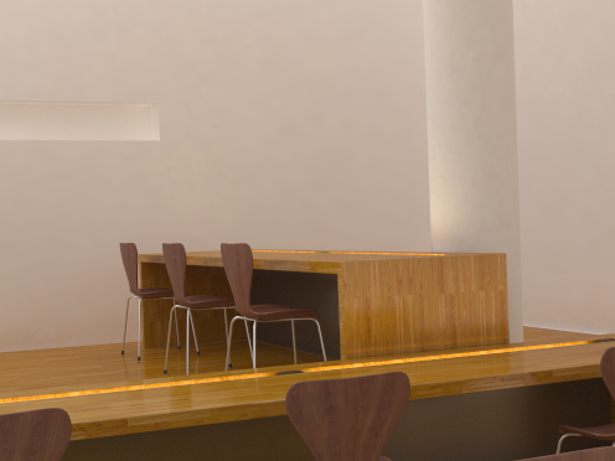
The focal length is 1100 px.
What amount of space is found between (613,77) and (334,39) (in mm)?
2403

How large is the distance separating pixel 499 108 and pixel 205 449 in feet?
6.99

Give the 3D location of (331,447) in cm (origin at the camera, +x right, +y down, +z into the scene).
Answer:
(7, 62, 311)

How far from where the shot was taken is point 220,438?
13.2 feet

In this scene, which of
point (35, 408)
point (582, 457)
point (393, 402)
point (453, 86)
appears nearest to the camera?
point (582, 457)

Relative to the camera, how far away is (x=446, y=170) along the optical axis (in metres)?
5.10

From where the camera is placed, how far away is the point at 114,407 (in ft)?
11.0

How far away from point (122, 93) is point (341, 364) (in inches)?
161

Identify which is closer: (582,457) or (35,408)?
(582,457)

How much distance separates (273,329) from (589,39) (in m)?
2.71

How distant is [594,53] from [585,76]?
16 centimetres

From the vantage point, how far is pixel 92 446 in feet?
12.6

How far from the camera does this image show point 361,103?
8.36m

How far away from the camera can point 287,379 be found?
12.3 ft

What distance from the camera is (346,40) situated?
8.32 m

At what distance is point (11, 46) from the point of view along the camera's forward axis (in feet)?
24.3

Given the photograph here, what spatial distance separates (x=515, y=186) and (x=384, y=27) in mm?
3599

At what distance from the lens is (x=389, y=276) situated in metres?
4.36

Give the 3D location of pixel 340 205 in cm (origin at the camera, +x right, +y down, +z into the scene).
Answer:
(25, -19, 828)

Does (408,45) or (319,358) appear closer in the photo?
(319,358)

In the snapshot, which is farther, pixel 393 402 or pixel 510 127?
pixel 510 127

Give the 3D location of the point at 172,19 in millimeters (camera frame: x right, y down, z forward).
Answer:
(-929, -1470, 7809)

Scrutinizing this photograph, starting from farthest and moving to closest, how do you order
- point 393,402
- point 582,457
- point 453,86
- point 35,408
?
1. point 453,86
2. point 35,408
3. point 393,402
4. point 582,457
